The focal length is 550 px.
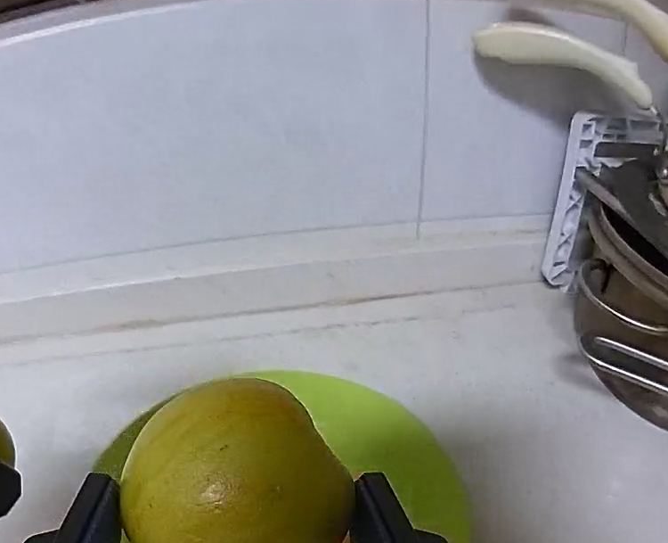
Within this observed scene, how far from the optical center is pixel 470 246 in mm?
455

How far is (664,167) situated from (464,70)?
0.160m

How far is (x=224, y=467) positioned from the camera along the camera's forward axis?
0.093m

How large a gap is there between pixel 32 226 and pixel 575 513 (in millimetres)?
430

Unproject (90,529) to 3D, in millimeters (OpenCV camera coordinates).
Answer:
(-43, 46, 84)

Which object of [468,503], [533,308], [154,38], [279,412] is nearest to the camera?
[279,412]

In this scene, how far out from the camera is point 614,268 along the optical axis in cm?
35.7

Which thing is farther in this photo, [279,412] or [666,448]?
[666,448]

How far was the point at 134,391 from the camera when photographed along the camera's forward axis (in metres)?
0.367

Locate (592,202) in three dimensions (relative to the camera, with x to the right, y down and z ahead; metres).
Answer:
(0.199, -0.056, 0.386)

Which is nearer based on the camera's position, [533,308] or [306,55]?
[306,55]

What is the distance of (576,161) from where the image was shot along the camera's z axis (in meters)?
0.397

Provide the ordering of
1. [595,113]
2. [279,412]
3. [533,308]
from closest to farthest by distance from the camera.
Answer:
[279,412], [595,113], [533,308]

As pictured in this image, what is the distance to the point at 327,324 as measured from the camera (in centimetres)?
43.6

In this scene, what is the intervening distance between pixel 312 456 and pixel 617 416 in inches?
13.44

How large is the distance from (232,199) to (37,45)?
0.181m

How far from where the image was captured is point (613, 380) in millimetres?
370

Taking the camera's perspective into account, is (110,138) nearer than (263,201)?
Yes

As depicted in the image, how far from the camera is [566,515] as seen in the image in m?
0.291

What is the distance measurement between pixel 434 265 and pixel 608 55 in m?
0.224

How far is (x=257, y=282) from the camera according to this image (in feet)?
1.409

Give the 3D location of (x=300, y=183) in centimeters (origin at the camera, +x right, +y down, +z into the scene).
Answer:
(-2.4, -6.6, 40.9)
